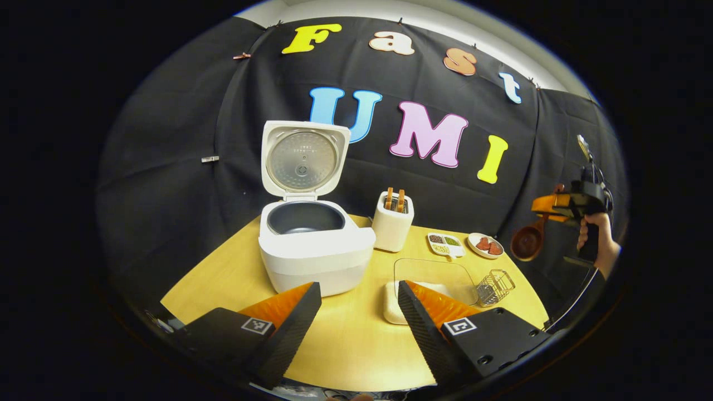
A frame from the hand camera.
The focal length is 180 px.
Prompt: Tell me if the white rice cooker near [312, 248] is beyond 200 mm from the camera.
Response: yes

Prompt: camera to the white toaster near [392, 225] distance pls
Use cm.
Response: 54.8 cm

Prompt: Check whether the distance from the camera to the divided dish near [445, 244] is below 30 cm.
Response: no

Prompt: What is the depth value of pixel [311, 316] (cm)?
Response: 11.1 cm

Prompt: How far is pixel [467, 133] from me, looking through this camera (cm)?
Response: 68.9 cm

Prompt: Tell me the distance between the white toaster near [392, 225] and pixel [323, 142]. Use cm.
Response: 35.3 cm

